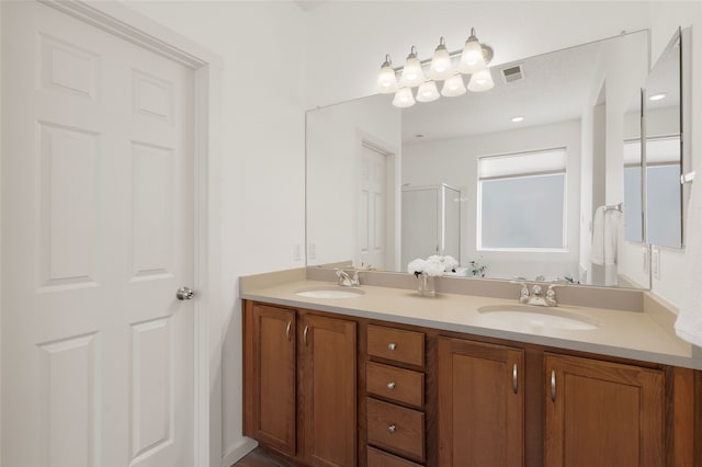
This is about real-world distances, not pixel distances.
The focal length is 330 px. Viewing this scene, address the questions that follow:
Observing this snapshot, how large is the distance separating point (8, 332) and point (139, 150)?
82 cm

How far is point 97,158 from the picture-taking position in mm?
1343

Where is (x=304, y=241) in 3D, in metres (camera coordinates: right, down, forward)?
(-0.34, 0.06, 2.38)

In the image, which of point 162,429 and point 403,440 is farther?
point 162,429

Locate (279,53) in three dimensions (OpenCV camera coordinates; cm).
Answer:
(-47, -118, 217)

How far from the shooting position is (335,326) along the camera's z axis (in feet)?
5.04

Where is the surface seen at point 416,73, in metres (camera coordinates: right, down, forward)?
(0.38, -0.92, 1.91)

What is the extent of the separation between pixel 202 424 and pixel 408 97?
214 cm

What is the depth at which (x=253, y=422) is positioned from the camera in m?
1.82

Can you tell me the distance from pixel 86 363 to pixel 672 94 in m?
2.36

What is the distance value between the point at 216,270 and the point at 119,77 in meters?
0.96

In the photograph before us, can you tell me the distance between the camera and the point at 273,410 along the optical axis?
5.70 ft

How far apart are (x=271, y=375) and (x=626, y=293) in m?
1.71

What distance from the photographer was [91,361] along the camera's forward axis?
1333mm

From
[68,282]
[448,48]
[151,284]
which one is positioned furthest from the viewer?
[448,48]

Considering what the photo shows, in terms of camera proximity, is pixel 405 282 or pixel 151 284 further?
pixel 405 282

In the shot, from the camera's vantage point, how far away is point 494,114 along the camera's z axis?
1797 mm

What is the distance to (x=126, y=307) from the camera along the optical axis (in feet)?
4.71

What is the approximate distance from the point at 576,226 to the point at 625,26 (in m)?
0.90

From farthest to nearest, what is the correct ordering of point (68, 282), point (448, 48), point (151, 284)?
point (448, 48) > point (151, 284) > point (68, 282)

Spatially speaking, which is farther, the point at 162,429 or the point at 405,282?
the point at 405,282

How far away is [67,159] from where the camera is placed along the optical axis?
1260 millimetres

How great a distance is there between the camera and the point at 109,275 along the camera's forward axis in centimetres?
138
